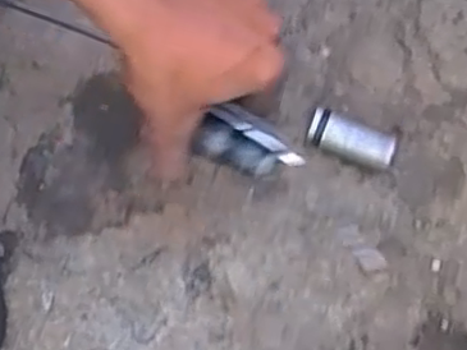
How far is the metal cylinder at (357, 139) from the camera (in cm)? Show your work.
Edges: (308, 125), (394, 160)
Real size ≈ 6.4 cm
Apparent size = √((394 − 308)² + (160 − 125)²) = 93 px
Focal length ≈ 800 px
Depth = focal length × real size / apparent size = 800 × 6.4 / 93 = 55.1 cm
